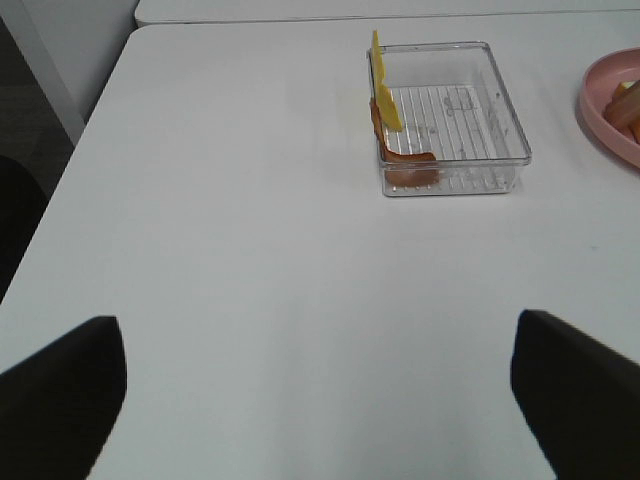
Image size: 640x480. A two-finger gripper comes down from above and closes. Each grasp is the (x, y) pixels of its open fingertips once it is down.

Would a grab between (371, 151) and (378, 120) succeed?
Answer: No

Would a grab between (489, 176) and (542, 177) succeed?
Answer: No

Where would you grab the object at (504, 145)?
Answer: [[470, 105], [530, 140]]

